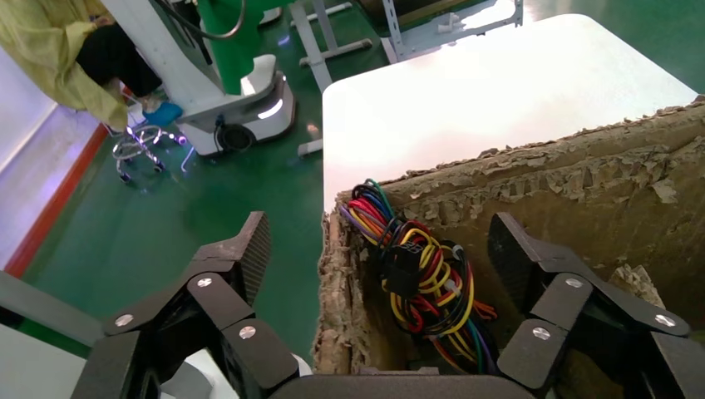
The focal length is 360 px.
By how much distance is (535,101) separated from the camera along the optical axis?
0.62 metres

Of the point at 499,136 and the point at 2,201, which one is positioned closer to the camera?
the point at 499,136

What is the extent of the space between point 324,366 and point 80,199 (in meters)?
2.90

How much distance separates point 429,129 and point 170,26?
4.720 ft

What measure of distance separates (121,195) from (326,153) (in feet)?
6.75

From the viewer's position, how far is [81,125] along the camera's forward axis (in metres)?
2.63

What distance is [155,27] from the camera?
1.54m

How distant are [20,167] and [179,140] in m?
0.92

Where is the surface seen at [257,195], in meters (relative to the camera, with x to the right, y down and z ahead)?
(-0.475, -0.035, 1.754)

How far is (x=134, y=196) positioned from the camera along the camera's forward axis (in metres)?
2.17

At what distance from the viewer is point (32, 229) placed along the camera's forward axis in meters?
2.14

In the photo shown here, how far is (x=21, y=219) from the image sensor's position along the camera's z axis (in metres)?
2.12

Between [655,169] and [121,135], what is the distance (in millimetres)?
3171

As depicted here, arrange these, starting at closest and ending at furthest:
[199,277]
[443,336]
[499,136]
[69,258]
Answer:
[199,277] → [443,336] → [499,136] → [69,258]

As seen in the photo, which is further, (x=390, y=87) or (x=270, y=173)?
(x=270, y=173)

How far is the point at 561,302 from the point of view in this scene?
0.09 metres

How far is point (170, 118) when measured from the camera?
72.67 inches

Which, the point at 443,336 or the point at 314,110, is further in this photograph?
the point at 314,110

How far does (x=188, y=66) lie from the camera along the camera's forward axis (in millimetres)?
1685

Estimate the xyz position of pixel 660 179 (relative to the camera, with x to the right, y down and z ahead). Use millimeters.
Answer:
(154, -12, 181)

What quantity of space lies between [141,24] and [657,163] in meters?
1.87

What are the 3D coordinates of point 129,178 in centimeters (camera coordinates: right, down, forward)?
(-144.8, -15.9, 230.4)

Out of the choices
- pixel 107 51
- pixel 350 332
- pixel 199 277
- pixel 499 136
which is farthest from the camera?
pixel 107 51
